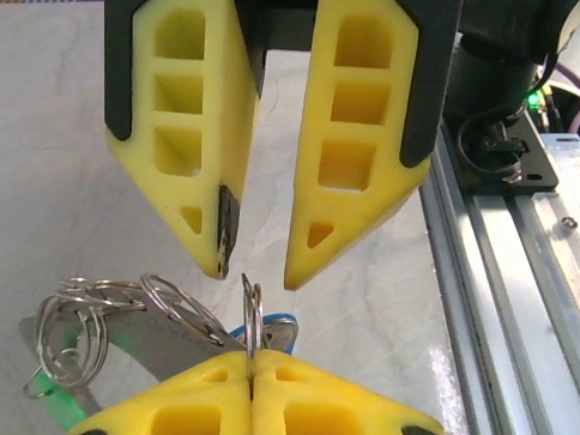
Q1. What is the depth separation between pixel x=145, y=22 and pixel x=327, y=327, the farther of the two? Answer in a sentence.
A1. Subtracting the depth of pixel x=145, y=22 from that of pixel x=327, y=327 gives 199 millimeters.

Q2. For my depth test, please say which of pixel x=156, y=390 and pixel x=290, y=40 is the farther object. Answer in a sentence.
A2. Of pixel x=156, y=390 and pixel x=290, y=40, the more remote from the camera is pixel x=290, y=40.

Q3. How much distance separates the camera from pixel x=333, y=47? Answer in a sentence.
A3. The range from the camera to pixel x=333, y=47 is 89 millimeters.

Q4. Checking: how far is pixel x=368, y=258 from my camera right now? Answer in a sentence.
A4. The z-distance from the camera to pixel x=368, y=258 is 325 millimeters.

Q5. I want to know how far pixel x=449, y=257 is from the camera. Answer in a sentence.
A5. The camera sees pixel x=449, y=257 at a depth of 336 millimeters.

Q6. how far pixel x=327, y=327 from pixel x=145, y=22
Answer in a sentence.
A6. In the real scene, pixel x=327, y=327 and pixel x=145, y=22 are separated by 232 millimeters, point to point.

